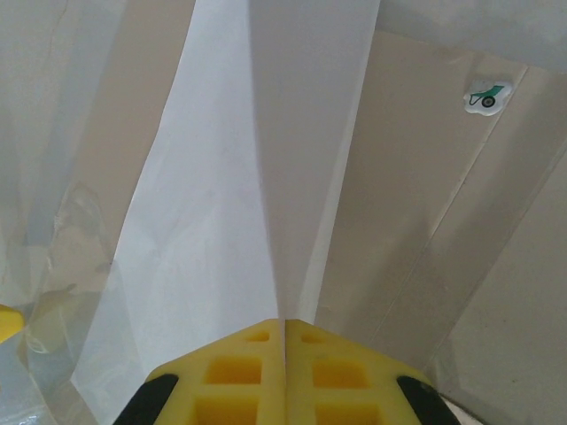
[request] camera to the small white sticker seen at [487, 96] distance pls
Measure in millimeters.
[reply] 112 millimeters
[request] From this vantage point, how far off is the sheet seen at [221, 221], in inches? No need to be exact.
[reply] 7 inches
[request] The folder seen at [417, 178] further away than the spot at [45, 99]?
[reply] no
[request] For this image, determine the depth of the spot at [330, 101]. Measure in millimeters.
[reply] 139 millimeters
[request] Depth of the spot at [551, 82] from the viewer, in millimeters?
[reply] 103 millimeters
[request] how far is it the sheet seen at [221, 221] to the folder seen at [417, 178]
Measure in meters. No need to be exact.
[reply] 0.09 meters
